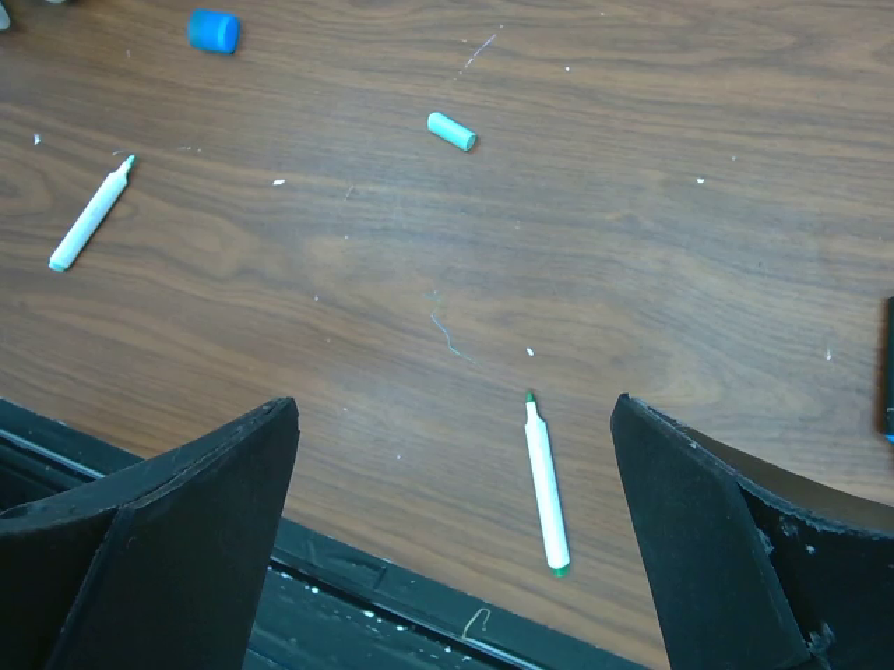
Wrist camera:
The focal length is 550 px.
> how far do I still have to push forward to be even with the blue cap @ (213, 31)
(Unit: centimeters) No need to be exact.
33 cm.
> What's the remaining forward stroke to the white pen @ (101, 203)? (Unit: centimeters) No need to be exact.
27 cm.
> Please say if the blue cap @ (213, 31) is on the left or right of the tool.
Left.
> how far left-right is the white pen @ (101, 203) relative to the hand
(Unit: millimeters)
Left 273 mm.
